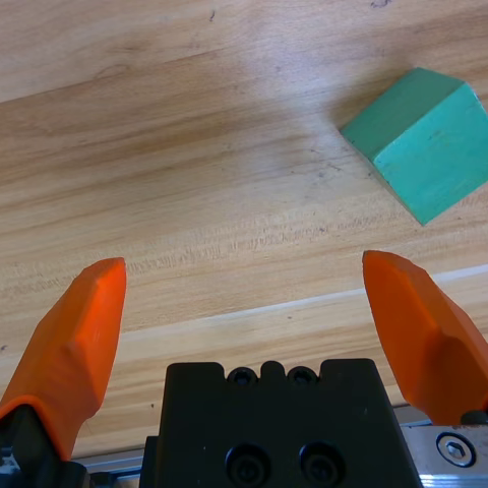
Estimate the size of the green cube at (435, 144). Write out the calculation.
Real size ≈ 5.5 cm
Edge pixels: (388, 90), (474, 190)
Size in the image = √((474 − 388)² + (190 − 90)²) = 132 px
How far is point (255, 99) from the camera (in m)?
0.17
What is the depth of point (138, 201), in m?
0.20
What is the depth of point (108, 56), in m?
0.16
